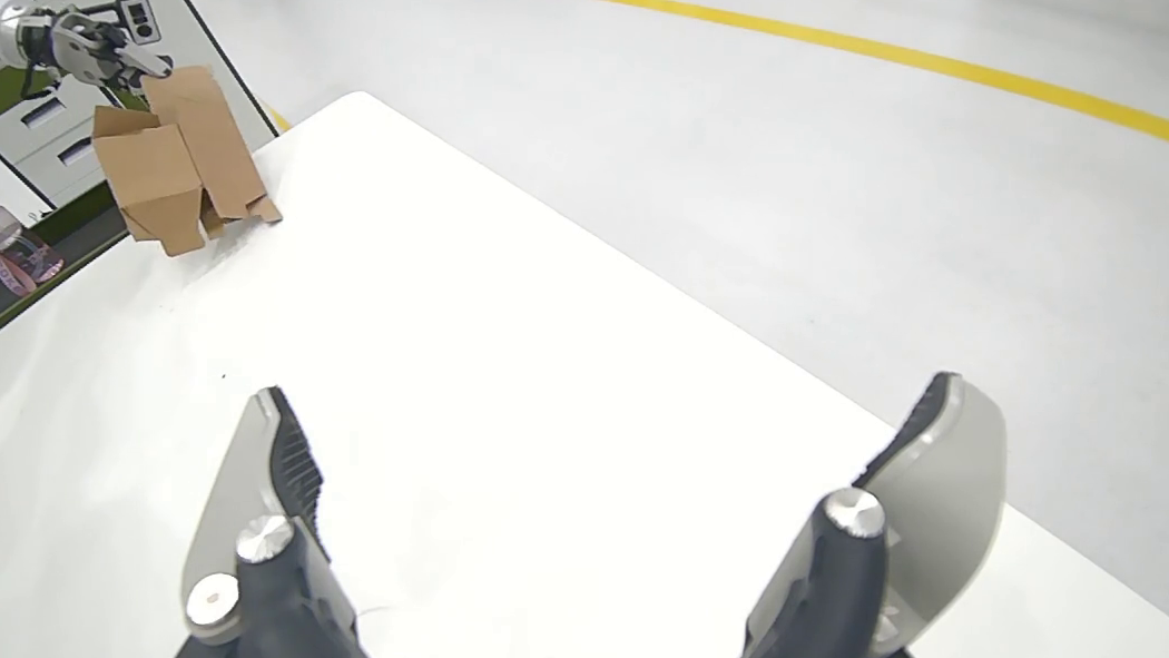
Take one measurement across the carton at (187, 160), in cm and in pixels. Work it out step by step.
Real span ~ 14.0 cm
Edges: (113, 197), (241, 135)
Apparent span = sqrt((241 - 113)**2 + (197 - 135)**2) = 142 px
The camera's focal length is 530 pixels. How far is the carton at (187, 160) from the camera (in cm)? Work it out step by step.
Depth = focal length * real span / apparent span = 530 * 14.0 / 142 = 52.3 cm
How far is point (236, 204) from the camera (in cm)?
56.2
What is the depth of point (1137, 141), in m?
1.222
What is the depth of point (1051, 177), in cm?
120.7
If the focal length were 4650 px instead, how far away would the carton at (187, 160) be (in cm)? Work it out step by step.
Depth = focal length * real span / apparent span = 4650 * 14.0 / 142 = 458.5 cm
